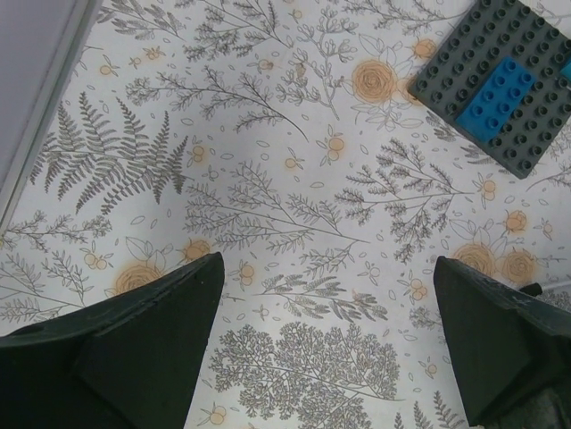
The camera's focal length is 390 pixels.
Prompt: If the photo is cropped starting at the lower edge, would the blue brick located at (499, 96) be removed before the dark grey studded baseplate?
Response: Yes.

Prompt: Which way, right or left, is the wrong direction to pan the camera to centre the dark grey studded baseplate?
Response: Left.

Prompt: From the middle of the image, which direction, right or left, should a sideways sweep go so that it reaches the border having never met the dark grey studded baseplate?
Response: Left.

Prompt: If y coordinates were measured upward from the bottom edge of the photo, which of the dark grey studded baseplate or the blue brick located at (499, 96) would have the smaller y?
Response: The blue brick.

